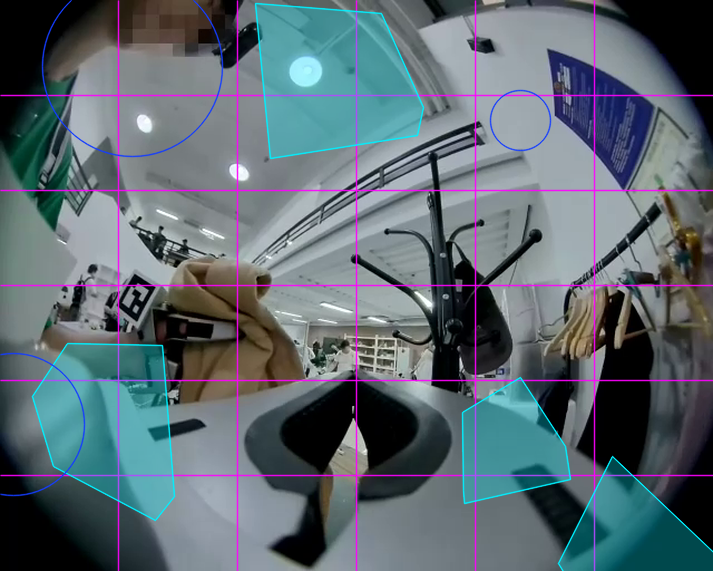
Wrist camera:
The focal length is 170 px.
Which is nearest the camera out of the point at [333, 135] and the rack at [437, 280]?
rack at [437, 280]
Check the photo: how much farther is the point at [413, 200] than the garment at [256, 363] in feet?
3.8
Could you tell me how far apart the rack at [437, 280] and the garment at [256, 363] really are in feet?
1.2
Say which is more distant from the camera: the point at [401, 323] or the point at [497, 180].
point at [401, 323]
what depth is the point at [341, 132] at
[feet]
9.2
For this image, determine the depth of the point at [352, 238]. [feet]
5.7
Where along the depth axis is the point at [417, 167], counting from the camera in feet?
5.5
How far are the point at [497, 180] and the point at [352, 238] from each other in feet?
4.5
